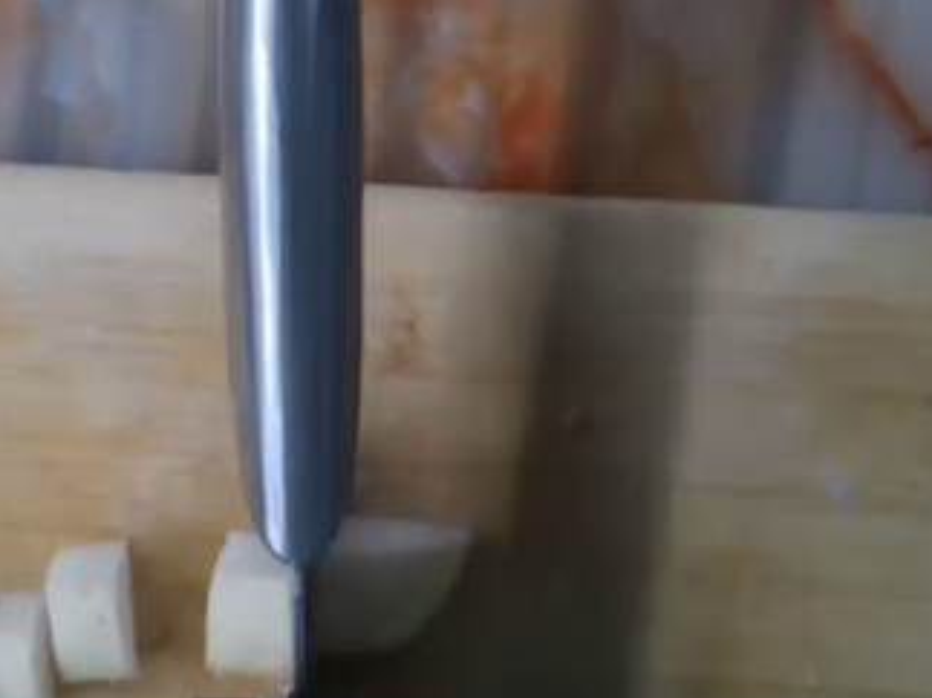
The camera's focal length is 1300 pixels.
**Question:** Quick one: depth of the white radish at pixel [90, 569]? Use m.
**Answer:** about 0.257 m

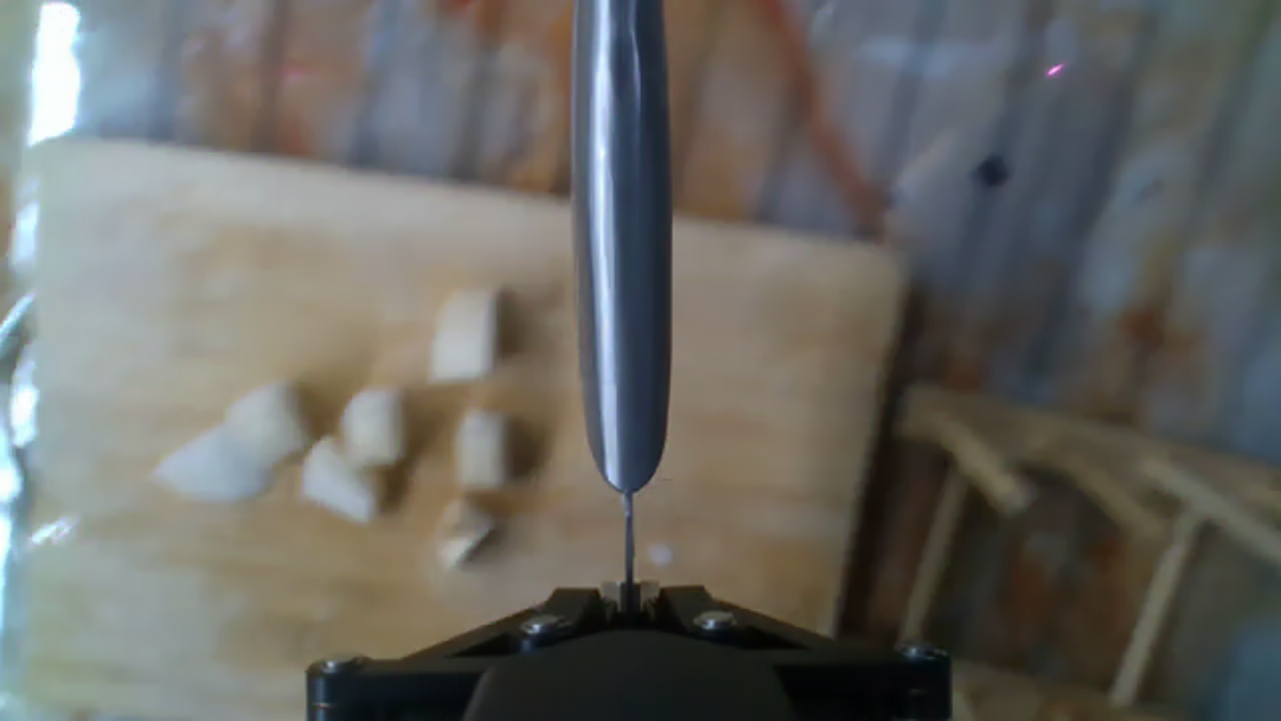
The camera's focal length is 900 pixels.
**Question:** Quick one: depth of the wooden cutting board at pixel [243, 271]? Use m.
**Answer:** about 0.347 m

